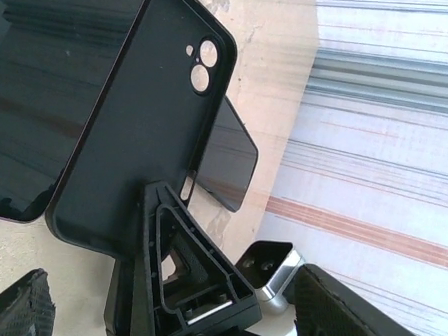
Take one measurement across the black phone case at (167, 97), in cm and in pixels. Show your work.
True size: about 16.4 cm
Edge pixels: (95, 250), (208, 11)
Size in pixels = sqrt((208 - 95)^2 + (250 - 11)^2) = 264 px
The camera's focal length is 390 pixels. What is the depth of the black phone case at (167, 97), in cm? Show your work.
Distance from the camera = focal length * true size / size in pixels = 390 * 16.4 / 264 = 24.2 cm
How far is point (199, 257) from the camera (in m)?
0.212
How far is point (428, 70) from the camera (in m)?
0.601
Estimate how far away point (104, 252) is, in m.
0.223
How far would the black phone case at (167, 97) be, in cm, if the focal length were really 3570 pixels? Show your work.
Distance from the camera = focal length * true size / size in pixels = 3570 * 16.4 / 264 = 221.8 cm
